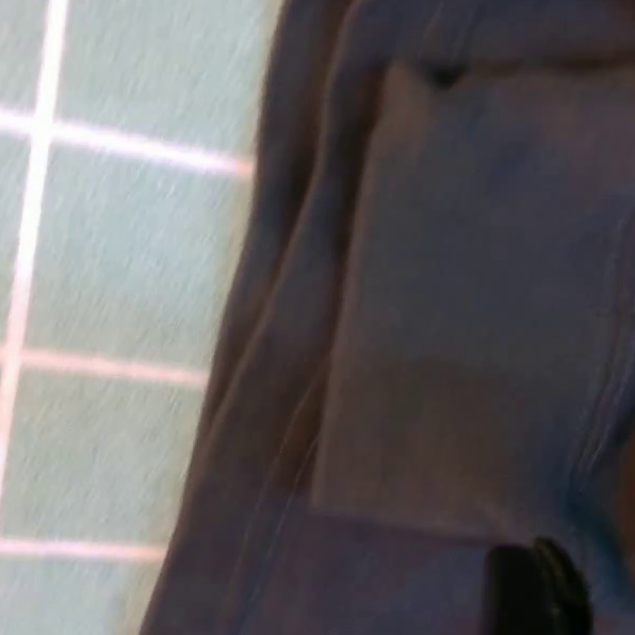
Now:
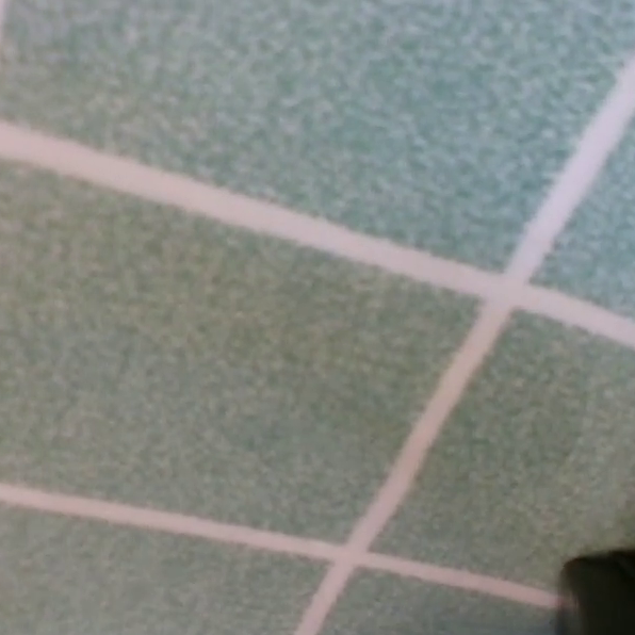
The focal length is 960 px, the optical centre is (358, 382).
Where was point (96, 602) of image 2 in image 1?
out of view
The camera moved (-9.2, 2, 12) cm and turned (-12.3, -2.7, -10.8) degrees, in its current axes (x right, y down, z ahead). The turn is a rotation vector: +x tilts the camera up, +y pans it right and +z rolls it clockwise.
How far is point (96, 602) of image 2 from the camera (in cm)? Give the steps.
Match in image 1: out of view, so can't triangulate
Depth ≈ 11.3 cm
